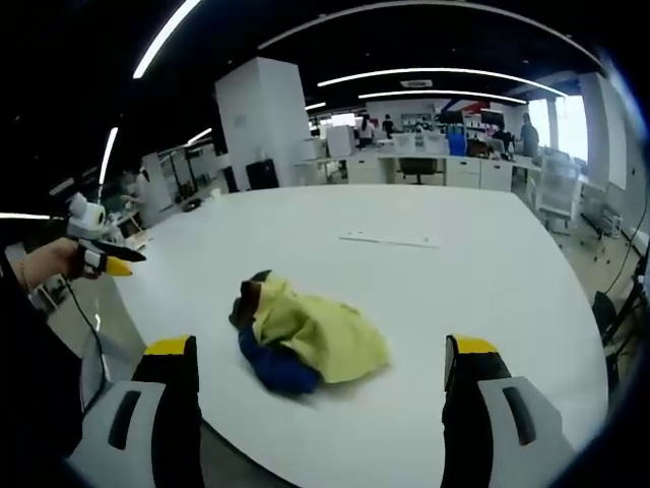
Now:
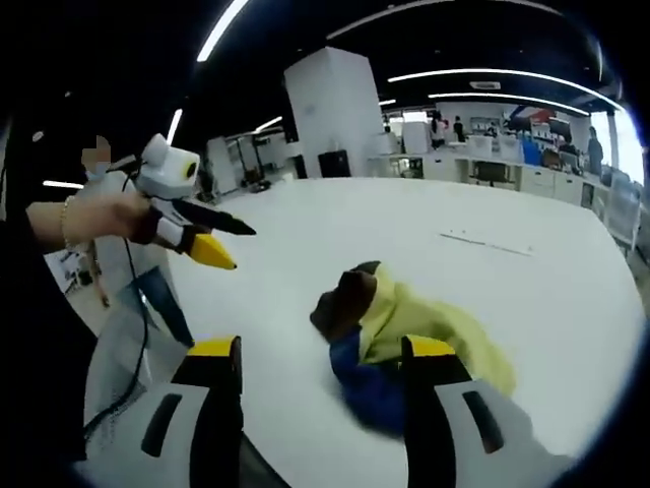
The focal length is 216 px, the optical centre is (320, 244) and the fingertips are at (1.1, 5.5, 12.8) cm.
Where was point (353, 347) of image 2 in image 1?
[250, 334]
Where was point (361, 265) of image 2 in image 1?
[256, 275]
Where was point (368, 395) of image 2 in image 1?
[264, 366]
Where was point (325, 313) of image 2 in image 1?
[236, 313]
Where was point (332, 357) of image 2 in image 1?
[240, 342]
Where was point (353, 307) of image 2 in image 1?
[247, 306]
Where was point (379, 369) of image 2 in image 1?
[271, 347]
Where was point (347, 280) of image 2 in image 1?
[243, 287]
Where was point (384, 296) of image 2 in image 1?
[270, 295]
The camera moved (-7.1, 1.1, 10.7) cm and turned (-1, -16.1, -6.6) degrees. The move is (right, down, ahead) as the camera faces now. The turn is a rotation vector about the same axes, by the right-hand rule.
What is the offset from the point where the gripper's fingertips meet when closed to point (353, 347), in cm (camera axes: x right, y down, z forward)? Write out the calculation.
Same point in image 1: (250, 334)
Lens distortion: too large to triangulate
Depth by eye ≈ 21.6 cm
Right of the camera ≈ 3.6 cm
Down from the camera ≈ 11.4 cm
Offset = (right, down, depth) − fingertips = (3.6, 11.4, 21.6) − (1.1, 5.5, 12.8) = (2.5, 5.9, 8.8) cm
Between the fingers? no
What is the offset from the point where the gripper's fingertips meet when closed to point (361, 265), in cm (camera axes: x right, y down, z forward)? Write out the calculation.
Same point in image 1: (256, 275)
Lens distortion: too large to triangulate
Depth by eye ≈ 31.5 cm
Right of the camera = (x − centre x) × depth ÷ focal length = (361 − 320) × 31.5 ÷ 216 = 6.0 cm
Down from the camera = (y − centre y) × depth ÷ focal length = (265 − 244) × 31.5 ÷ 216 = 3.1 cm
Offset = (right, down, depth) − fingertips = (6.0, 3.1, 31.5) − (1.1, 5.5, 12.8) = (4.9, -2.4, 18.7) cm
Between the fingers? no
